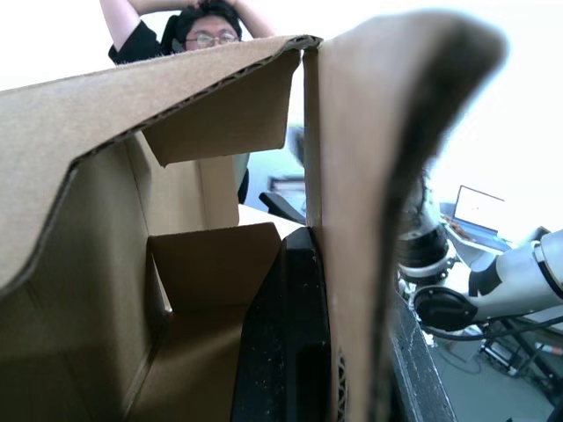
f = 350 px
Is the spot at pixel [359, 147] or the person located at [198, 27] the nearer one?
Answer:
spot at pixel [359, 147]
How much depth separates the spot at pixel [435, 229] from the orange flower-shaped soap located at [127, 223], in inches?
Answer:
orange flower-shaped soap not found
